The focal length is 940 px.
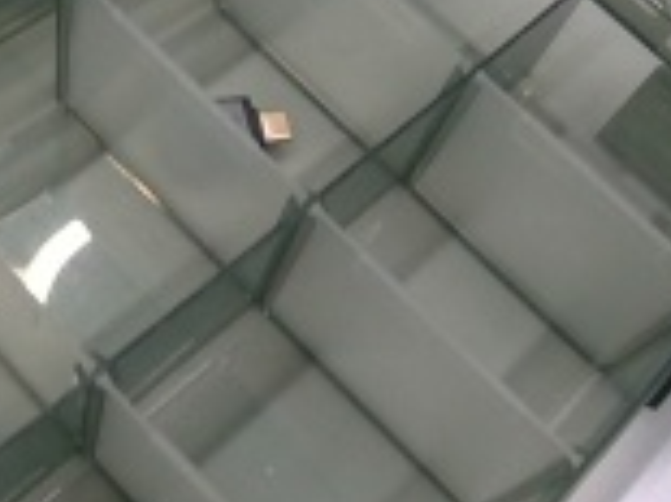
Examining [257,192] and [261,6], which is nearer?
[257,192]

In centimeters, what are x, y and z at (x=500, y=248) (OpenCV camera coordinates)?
(3.6, 0.0, 21.5)

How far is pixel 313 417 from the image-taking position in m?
0.191

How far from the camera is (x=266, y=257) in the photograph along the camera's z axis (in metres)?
0.167

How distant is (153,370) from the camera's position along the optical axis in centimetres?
17.3

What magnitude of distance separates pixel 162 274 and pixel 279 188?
0.042 meters

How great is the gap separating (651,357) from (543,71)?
0.272ft

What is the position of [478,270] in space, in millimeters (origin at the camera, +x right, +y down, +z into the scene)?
(32, 5, 220)

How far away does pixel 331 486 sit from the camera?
0.185 metres

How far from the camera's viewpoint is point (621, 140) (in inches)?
9.33

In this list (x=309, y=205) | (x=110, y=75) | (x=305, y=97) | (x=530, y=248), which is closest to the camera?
(x=309, y=205)

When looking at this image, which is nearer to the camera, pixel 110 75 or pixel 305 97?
pixel 110 75

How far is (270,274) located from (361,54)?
0.057m

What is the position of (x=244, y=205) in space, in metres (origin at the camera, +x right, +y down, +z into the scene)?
(-0.018, -0.008, 0.180)

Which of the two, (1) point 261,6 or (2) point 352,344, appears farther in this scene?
(1) point 261,6

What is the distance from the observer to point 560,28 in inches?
8.89

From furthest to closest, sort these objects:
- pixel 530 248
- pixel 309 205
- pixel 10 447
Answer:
pixel 530 248 → pixel 309 205 → pixel 10 447

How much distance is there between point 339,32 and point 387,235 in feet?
0.151

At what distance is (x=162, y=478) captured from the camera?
5.80 inches

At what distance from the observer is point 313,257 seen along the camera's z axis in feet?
0.567

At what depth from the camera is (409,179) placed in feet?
0.729

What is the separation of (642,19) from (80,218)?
13.1 cm

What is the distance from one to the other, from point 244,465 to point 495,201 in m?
0.078
